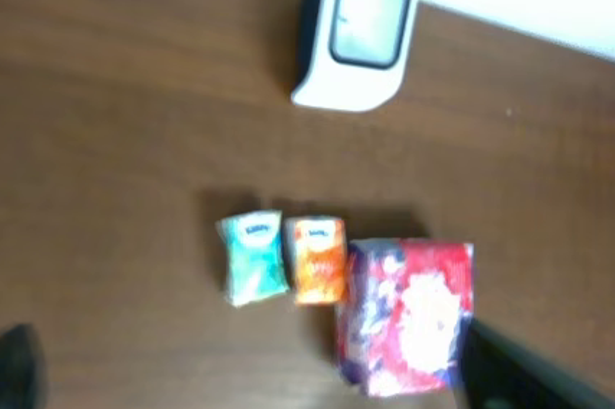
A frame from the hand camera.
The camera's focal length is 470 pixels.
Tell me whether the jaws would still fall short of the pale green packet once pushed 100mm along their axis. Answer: yes
